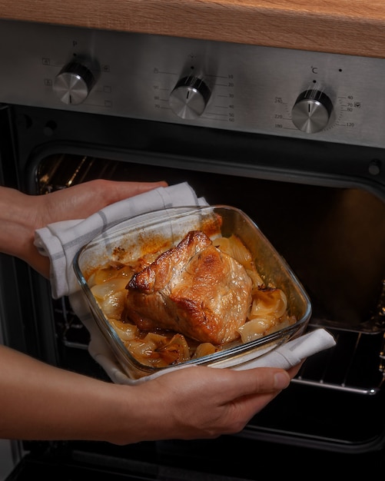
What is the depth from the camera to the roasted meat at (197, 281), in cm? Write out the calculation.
Edges: (126, 287), (252, 287)
Real size parallel to the image plane ≈ 13.6 cm
Apparent size = 252 - 126 = 126 px
Focal length ≈ 1220 px
Distance from the camera = focal length × real size / apparent size = 1220 × 13.6 / 126 = 131.7 cm
